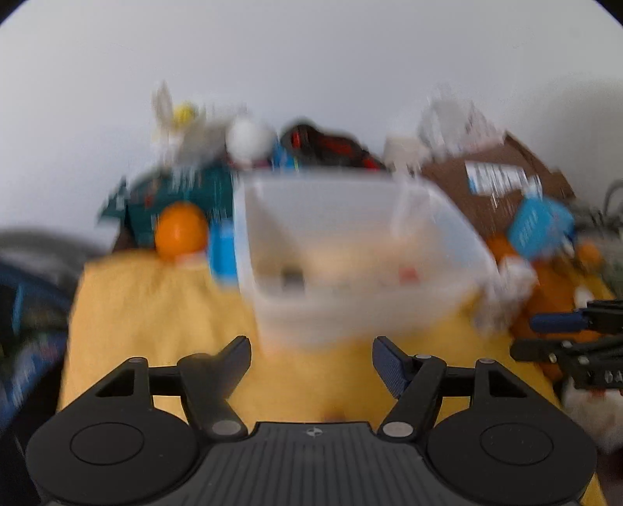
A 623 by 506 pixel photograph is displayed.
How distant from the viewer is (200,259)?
16.35 inches

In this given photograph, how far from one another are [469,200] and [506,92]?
1.647ft

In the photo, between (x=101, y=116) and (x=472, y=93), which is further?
(x=472, y=93)

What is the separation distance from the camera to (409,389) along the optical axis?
7.7cm

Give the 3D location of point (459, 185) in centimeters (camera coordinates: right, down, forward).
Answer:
(26.3, -16.1, 45.0)

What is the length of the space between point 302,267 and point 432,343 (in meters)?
0.21

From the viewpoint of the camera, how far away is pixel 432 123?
56.9 cm

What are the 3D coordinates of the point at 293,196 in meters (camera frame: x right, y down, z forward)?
(-0.022, -0.095, 0.342)

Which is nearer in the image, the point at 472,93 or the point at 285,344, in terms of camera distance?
the point at 285,344

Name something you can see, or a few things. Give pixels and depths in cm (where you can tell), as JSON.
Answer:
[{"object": "orange ball", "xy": [180, 231], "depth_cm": 38.7}, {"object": "blue box", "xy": [223, 252], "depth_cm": 27.7}, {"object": "yellow cloth", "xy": [155, 311], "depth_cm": 31.0}, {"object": "clear plastic bin", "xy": [350, 307]}]

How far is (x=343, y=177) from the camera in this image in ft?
1.12

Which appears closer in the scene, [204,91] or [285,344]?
[285,344]

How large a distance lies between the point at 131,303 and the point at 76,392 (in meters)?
0.13

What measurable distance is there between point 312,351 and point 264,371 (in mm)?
60

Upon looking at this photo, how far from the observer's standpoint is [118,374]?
0.08 metres

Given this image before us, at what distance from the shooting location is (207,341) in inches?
12.01

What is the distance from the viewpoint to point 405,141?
59.6 centimetres

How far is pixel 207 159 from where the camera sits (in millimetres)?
473
